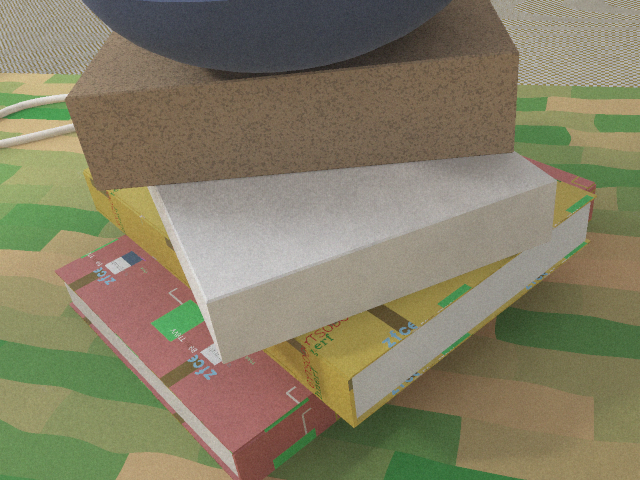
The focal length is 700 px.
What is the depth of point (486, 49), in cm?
28.6
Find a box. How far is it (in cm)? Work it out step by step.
Pixel: (300, 112)
Opposite edges: (70, 114), (517, 73)
Size in the image = sqrt((517 - 70)**2 + (114 - 73)**2) = 449 px
Physical size ~ 18.9 cm
Depth = focal length * physical size / size in the image = 700 * 18.9 / 449 = 29.5 cm
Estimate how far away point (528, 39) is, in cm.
245.2
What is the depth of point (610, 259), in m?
0.376
